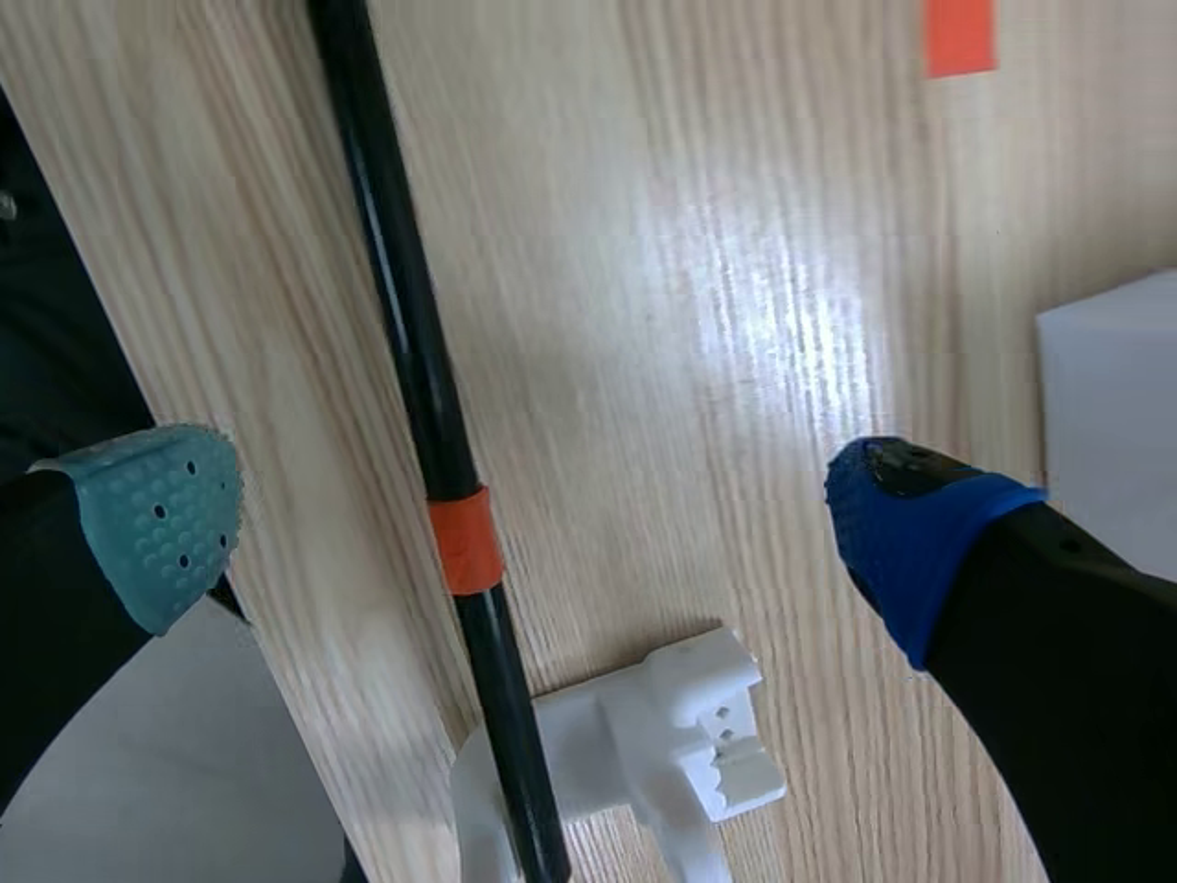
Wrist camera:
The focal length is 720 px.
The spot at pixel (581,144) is 0.0 centimetres above the work surface.
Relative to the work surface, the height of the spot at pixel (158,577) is 7.3 centimetres.
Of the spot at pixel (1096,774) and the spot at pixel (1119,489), the spot at pixel (1096,774) is higher.
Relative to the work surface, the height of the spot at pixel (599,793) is 2.4 centimetres.
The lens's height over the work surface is 17.0 centimetres.
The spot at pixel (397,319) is 2.0 centimetres above the work surface.
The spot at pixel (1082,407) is 1.8 centimetres above the work surface.
